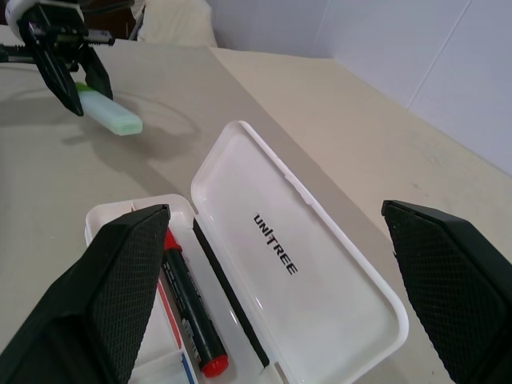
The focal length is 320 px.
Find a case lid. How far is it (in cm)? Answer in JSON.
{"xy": [328, 318], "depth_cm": 18.5}
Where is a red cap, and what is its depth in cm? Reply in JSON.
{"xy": [219, 364], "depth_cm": 19.4}
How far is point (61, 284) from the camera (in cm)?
6.0
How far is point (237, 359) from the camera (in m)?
0.210
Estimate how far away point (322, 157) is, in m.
0.451
